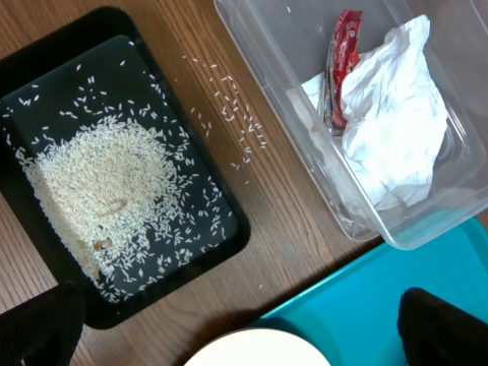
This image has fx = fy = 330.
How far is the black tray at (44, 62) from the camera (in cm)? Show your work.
Actual span ≈ 27.5 cm
Opposite edges: (29, 46), (173, 289)
Span in the image = √((173 - 29)² + (289 - 46)²) = 282 px
Distance = focal length · actual span / span in the image = 330 · 27.5 / 282 = 32.2 cm
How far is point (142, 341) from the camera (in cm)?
35.4
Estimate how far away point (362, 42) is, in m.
0.37
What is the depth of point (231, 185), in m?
0.36
